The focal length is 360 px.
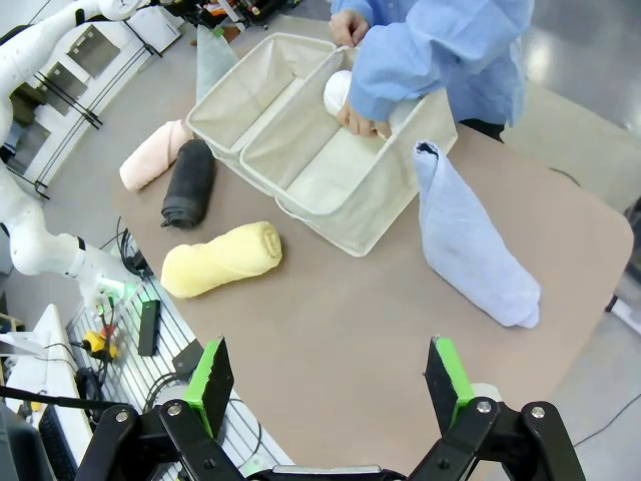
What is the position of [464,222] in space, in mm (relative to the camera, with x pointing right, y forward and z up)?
(159, 384, 28)

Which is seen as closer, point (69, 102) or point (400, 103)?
point (400, 103)

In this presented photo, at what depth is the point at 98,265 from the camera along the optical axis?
2.935 ft

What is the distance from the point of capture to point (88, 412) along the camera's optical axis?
0.83 metres

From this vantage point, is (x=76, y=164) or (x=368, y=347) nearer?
(x=368, y=347)

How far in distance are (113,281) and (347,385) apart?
0.78m

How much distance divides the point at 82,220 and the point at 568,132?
3580mm

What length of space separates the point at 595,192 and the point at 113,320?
188.1 centimetres

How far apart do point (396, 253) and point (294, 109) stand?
0.29m

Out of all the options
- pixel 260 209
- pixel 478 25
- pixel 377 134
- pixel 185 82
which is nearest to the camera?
pixel 478 25

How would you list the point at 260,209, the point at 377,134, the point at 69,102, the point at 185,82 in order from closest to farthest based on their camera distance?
the point at 377,134 < the point at 260,209 < the point at 185,82 < the point at 69,102

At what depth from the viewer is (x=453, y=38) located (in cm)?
38.5

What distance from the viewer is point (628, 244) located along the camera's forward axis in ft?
1.30

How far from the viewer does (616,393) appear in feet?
3.08

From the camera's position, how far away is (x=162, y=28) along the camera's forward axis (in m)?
3.27

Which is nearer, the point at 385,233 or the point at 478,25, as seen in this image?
the point at 478,25

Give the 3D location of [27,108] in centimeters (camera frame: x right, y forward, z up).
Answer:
(-323.0, 283.3, 153.2)

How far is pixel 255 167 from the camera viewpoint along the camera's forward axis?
1.930 feet

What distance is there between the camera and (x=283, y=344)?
1.827 ft

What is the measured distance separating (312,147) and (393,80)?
246mm

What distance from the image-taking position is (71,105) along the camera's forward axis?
325.7cm

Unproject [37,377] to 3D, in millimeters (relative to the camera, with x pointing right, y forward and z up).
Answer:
(-930, 876, -423)

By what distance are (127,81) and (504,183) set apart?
4.41 metres
